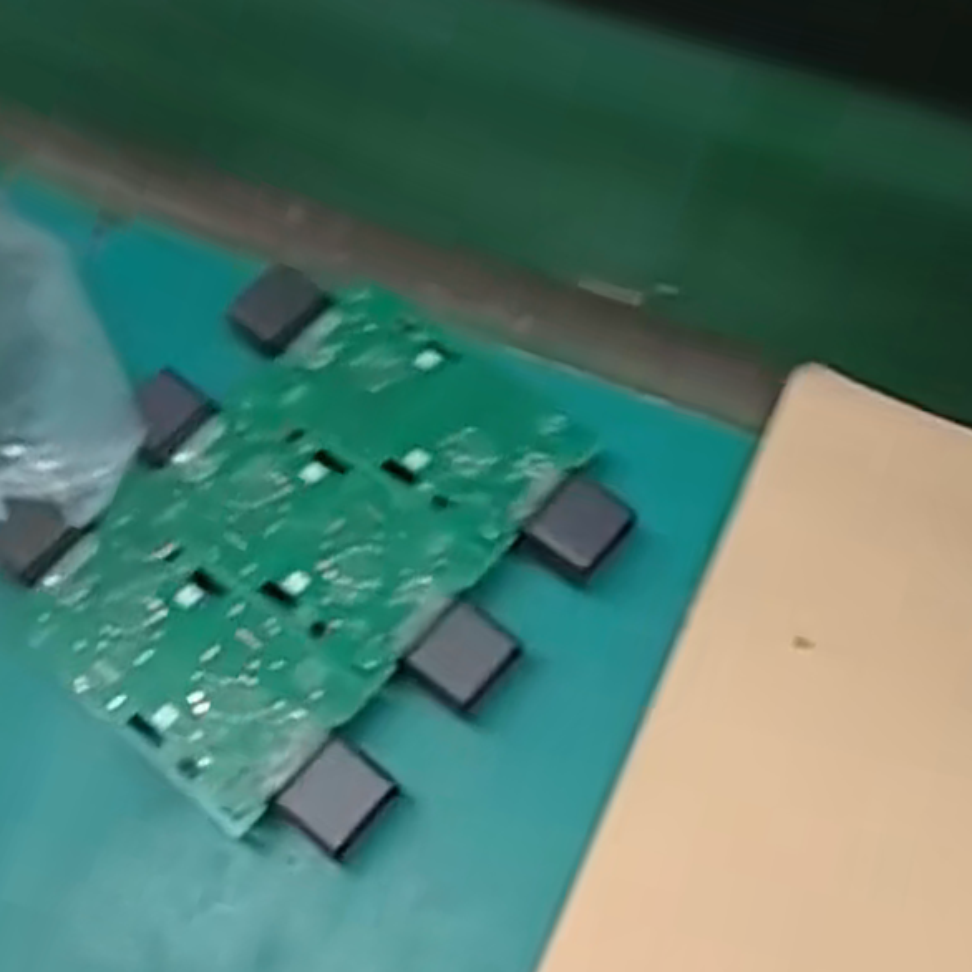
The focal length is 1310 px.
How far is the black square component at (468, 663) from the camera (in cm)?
43.2
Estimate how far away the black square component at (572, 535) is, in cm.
45.2
